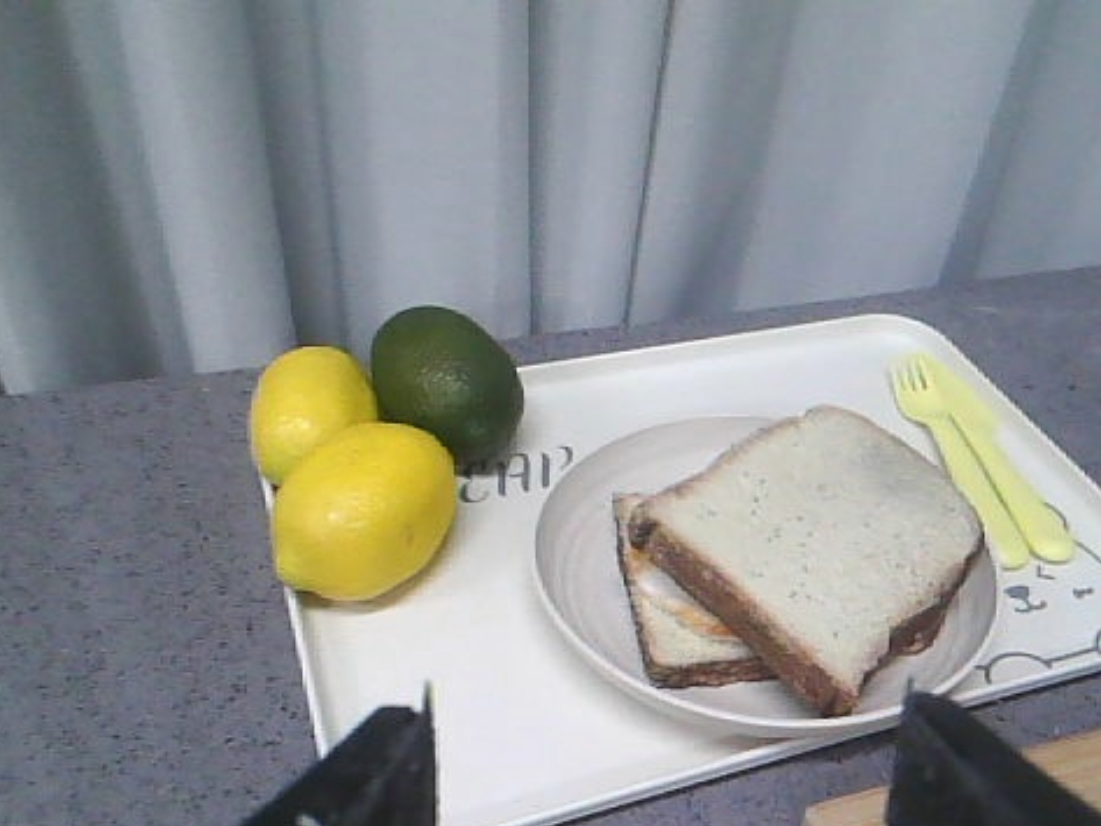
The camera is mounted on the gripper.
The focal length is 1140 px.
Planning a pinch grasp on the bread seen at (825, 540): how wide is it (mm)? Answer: Roughly 112 millimeters.
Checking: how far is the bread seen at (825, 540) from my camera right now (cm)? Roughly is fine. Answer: The depth is 45 centimeters.
